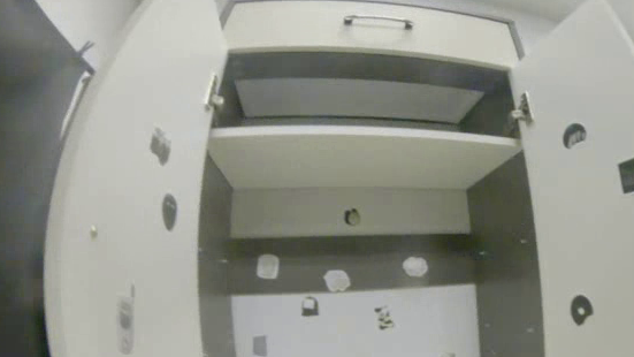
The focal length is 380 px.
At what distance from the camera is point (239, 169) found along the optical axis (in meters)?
0.625

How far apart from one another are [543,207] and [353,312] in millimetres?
401

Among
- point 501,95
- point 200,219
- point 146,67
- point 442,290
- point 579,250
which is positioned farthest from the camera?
point 442,290

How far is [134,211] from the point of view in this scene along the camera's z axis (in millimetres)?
267

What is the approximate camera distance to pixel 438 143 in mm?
520

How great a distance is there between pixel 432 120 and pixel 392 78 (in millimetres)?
201

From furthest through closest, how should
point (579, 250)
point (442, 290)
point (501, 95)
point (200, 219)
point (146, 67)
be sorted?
point (442, 290), point (501, 95), point (200, 219), point (579, 250), point (146, 67)

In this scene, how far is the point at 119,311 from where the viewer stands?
21.7 centimetres

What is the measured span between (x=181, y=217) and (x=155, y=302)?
0.113 meters

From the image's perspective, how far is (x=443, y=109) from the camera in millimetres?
707

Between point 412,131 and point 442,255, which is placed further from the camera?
point 442,255

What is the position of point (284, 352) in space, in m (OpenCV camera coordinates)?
(-0.077, 0.351, 0.606)

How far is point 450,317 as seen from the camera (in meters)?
0.626

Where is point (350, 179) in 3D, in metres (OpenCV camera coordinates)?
(0.061, 0.001, 0.686)

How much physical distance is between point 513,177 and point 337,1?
1.499ft

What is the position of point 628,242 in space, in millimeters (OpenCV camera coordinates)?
(299, 57, 258)

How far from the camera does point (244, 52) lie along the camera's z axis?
527 mm

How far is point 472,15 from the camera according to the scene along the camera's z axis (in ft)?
1.926

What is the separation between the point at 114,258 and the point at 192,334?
175mm

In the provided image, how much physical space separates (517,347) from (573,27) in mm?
563

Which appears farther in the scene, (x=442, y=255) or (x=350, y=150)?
(x=442, y=255)

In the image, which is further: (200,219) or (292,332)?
(292,332)

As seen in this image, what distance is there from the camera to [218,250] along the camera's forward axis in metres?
0.587
